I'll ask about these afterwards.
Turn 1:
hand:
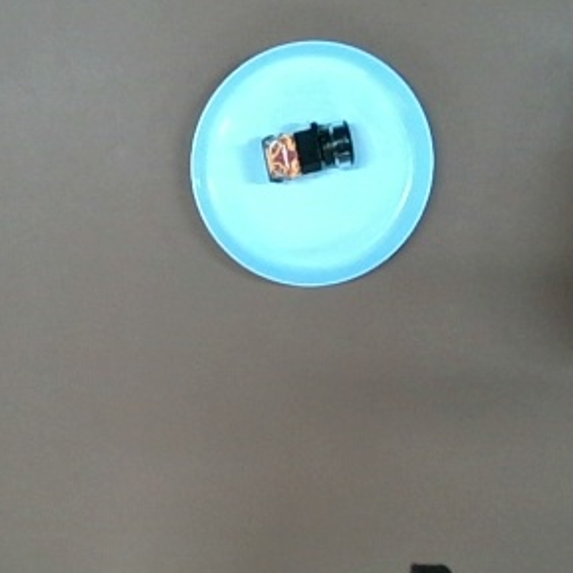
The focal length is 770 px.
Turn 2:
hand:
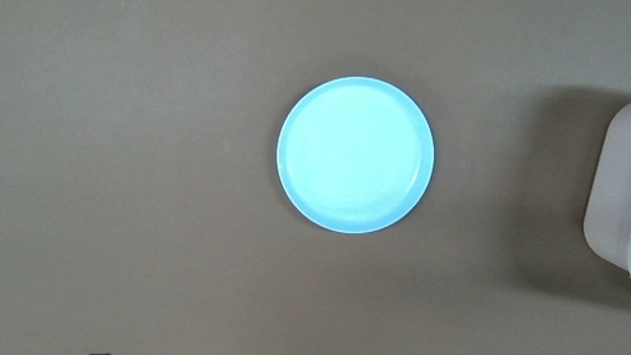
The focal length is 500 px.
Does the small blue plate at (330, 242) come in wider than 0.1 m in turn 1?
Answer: Yes
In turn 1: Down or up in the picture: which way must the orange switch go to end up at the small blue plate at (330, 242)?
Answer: Down
